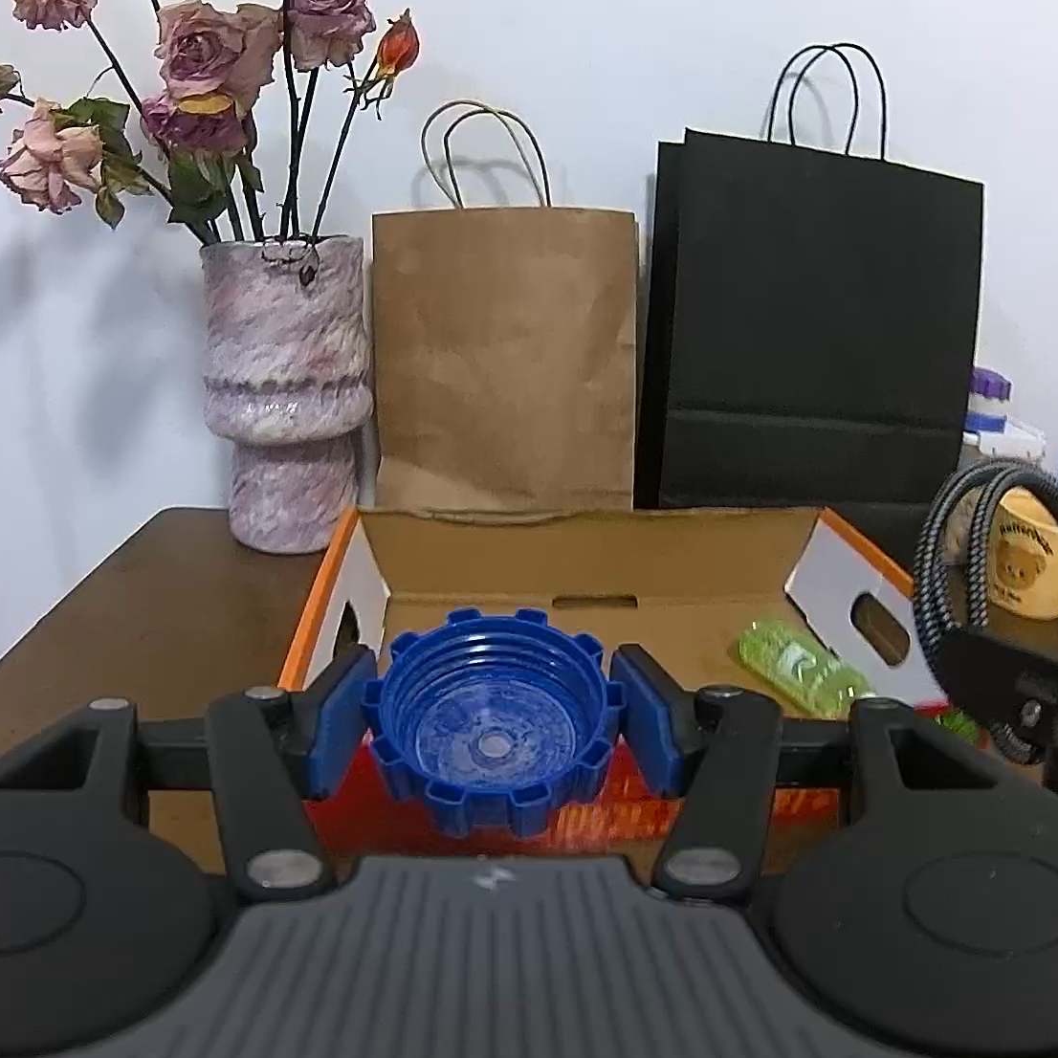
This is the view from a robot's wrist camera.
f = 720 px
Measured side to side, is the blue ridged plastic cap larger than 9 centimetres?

Nope.

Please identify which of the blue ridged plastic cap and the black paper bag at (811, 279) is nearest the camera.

The blue ridged plastic cap.

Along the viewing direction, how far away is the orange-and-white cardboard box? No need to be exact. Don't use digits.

Forty-nine centimetres.

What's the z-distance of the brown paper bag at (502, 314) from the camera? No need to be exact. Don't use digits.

Fifty-three centimetres.

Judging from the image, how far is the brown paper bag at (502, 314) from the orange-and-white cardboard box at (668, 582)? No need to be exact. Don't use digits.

Twenty-three centimetres.

